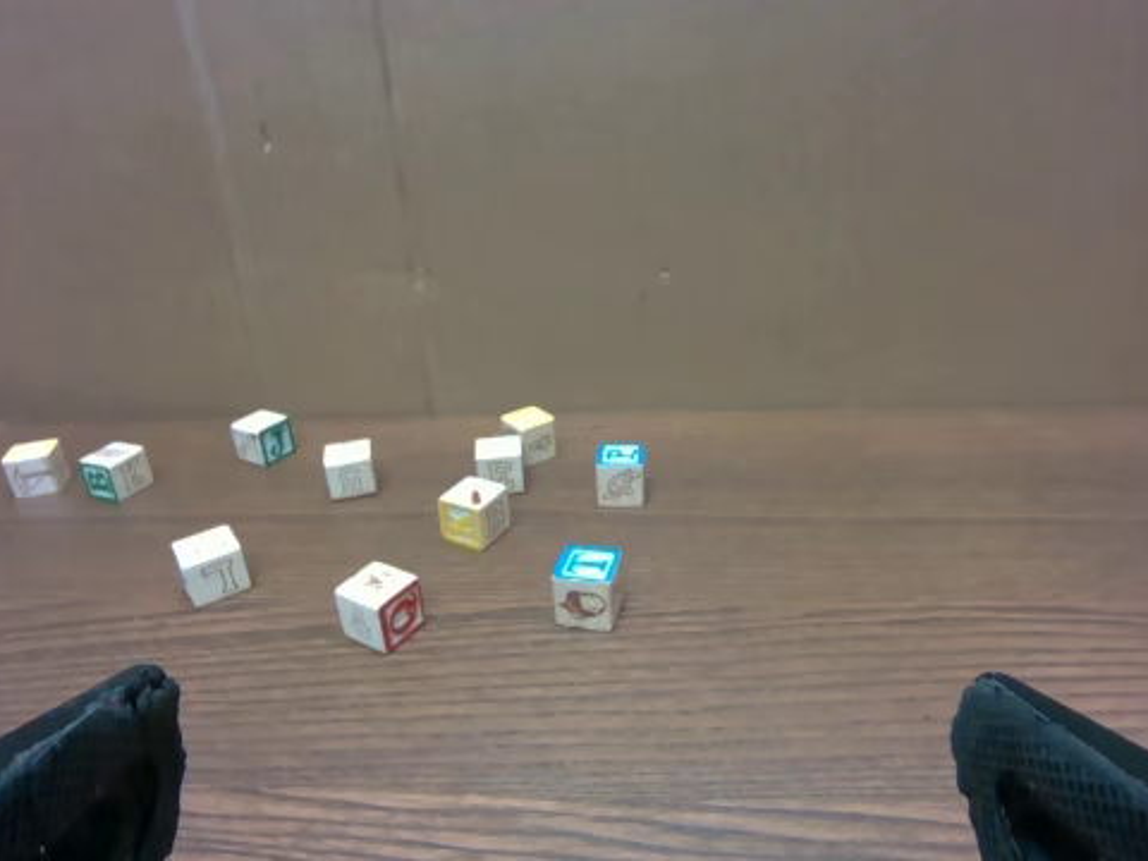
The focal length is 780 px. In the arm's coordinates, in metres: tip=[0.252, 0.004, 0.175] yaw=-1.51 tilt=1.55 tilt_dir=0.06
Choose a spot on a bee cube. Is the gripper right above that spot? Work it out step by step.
Bee cube: pixel (584, 577)
Going straight down, the gripper lands: below the image
Offset right in the image ≈ -0.009 m
Offset up in the image ≈ 0.244 m
Image right, in the arm's axes = (cos(yaw), sin(yaw)) = (cos(-1.51), sin(-1.51)) = (0.061, -0.998)
Image up, in the arm's axes = (-sin(yaw), cos(yaw)) = (0.998, 0.061)
Move = offset right × image right + offset up × image up = -0.009 × (0.061, -0.998) + 0.244 × (0.998, 0.061) = (0.243, 0.024) m
Goal = tip + move = (0.252, 0.004) + (0.243, 0.024) = (0.495, 0.028) m
Length of the move = √(0.243² + 0.024²) = 0.244 m
Lined up (within 0.02 m)? 0.244 ≥ 0.02, so no
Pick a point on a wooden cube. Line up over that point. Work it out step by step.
Wooden cube: pixel (379, 599)
Going straight down, the gripper lands: below the image
Offset right in the image ≈ -0.109 m
Offset up in the image ≈ 0.233 m
Image right, in the arm's axes = (cos(yaw), sin(yaw)) = (cos(-1.51), sin(-1.51)) = (0.061, -0.998)
Image up, in the arm's axes = (-sin(yaw), cos(yaw)) = (0.998, 0.061)
Move = offset right × image right + offset up × image up = -0.109 × (0.061, -0.998) + 0.233 × (0.998, 0.061) = (0.226, 0.123) m
Goal = tip + move = (0.252, 0.004) + (0.226, 0.123) = (0.478, 0.127) m
Length of the move = √(0.226² + 0.123²) = 0.257 m
Lined up to begin with (within 0.02 m)? 0.257 ≥ 0.02, so no
